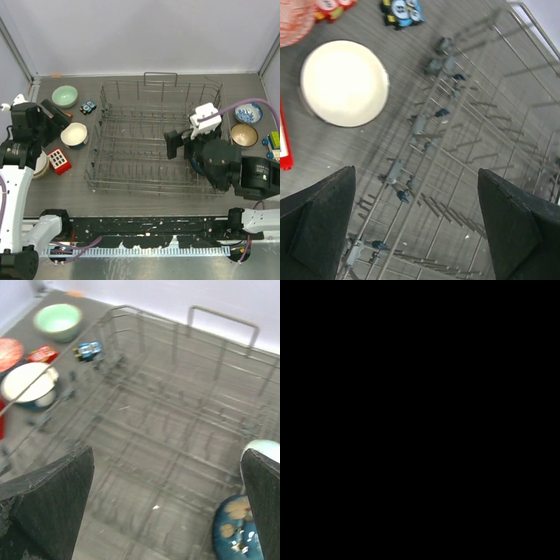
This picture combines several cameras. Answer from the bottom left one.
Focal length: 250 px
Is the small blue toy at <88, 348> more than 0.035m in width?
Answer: Yes.
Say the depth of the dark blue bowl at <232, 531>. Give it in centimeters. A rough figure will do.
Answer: Roughly 34cm.
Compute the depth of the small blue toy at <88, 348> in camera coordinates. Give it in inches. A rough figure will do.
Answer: Roughly 26in.
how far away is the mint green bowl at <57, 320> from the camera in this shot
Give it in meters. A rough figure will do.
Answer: Roughly 0.69m.
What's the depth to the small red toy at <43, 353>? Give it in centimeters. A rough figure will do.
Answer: Roughly 65cm.
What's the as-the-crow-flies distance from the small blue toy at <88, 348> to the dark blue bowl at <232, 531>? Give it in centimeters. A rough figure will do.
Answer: Roughly 56cm.
